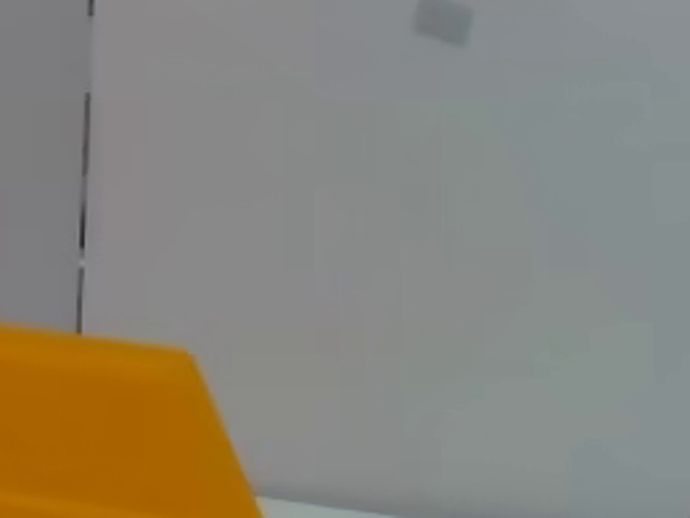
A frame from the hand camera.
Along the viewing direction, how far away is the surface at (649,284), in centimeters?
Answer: ~82 cm
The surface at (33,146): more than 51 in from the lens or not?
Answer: no
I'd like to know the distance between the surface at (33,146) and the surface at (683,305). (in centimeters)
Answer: ~35 cm
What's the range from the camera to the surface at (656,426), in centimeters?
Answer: ~83 cm
